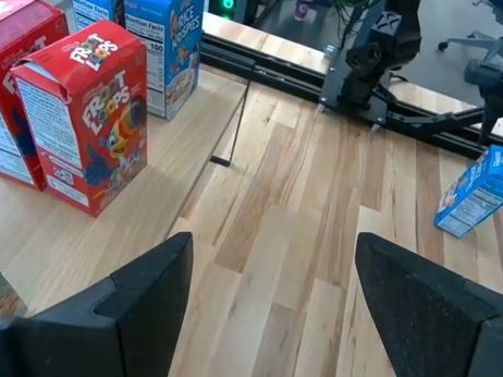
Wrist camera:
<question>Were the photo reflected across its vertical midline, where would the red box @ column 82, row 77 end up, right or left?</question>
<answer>Right</answer>
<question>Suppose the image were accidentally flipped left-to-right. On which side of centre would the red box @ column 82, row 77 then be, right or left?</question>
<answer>Right</answer>
